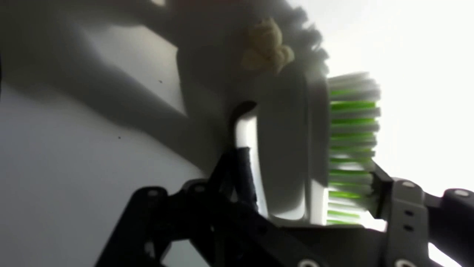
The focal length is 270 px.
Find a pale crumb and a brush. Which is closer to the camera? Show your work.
Pale crumb: at (268, 48), depth ≈ 12.7 cm
Brush: at (284, 148), depth ≈ 15.4 cm
Comparison: 12.7 < 15.4
Closer to the camera: pale crumb
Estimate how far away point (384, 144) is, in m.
0.158
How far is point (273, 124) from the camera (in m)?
0.149
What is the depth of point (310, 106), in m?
0.129
